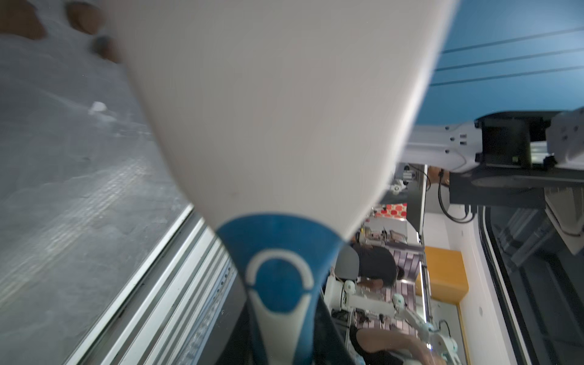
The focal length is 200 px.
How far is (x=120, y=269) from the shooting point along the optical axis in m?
0.185

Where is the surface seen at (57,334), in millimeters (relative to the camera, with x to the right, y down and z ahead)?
(-167, 107, 150)

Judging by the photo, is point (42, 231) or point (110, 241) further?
point (110, 241)

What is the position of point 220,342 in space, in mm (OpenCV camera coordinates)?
(-99, 231, 309)

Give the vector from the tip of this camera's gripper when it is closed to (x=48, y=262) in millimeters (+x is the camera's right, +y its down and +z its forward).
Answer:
(-167, 5, 48)

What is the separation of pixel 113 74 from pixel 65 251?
0.443 feet

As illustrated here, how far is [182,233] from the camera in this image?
9.64 inches

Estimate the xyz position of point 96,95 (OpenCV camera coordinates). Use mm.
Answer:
(-149, -62, 161)

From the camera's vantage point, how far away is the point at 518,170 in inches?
10.98

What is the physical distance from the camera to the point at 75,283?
15.7 centimetres

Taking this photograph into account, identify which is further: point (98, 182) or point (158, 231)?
point (158, 231)

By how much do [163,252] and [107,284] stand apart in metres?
0.052

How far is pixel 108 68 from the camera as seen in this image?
6.58 inches

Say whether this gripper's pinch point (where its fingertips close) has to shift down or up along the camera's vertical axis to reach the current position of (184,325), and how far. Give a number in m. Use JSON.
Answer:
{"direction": "down", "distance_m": 0.117}

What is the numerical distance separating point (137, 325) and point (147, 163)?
0.495 feet

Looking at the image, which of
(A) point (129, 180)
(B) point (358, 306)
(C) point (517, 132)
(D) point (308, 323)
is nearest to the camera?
(D) point (308, 323)

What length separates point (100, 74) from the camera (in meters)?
0.162

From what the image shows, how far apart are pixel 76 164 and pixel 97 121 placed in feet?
0.115

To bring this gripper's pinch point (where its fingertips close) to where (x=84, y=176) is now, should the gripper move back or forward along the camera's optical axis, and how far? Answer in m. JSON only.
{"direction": "forward", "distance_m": 0.063}

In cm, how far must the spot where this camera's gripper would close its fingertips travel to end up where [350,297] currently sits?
92.6

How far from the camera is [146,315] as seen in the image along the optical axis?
21.1cm

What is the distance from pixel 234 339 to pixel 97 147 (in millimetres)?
180

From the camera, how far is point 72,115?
0.491 feet

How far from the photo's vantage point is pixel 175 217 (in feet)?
0.761

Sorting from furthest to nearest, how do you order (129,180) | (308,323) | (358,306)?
(358,306), (129,180), (308,323)

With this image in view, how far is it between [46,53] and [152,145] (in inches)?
3.45
